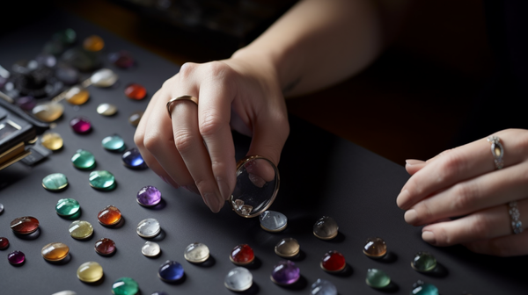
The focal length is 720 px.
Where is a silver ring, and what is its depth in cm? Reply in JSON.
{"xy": [496, 151], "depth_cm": 39.4}
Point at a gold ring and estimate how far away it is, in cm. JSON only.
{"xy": [179, 98], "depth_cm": 43.1}
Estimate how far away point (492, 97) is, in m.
0.557
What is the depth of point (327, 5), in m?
0.549
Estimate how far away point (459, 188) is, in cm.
39.3
